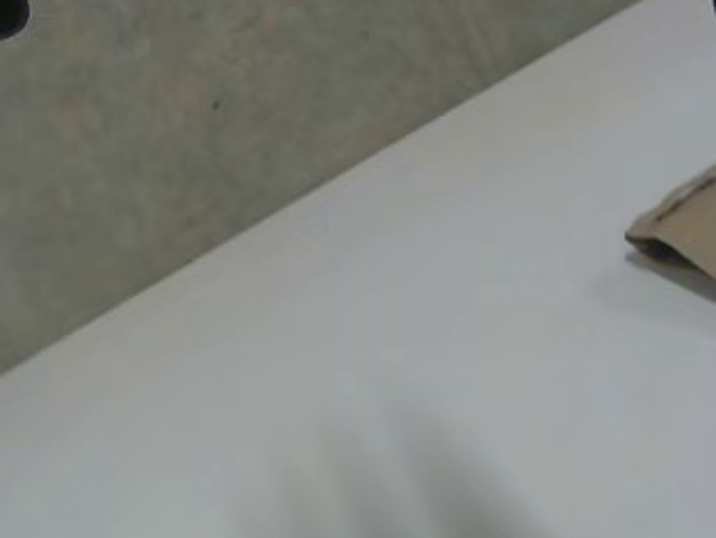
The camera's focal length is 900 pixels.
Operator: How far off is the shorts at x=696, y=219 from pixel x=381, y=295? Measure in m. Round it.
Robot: roughly 0.18 meters
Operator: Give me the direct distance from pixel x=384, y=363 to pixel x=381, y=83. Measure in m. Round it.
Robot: roughly 0.34 meters
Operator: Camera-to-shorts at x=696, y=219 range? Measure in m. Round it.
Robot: roughly 0.38 meters
